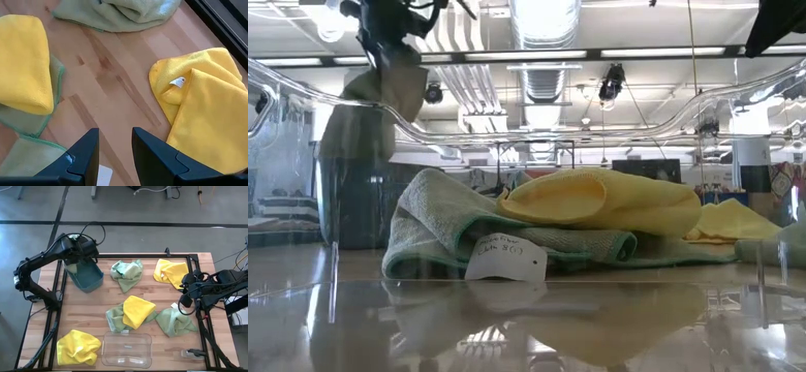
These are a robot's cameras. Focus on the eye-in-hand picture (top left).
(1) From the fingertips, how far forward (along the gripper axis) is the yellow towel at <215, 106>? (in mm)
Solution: 211
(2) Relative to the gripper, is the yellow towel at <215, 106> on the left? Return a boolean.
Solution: false
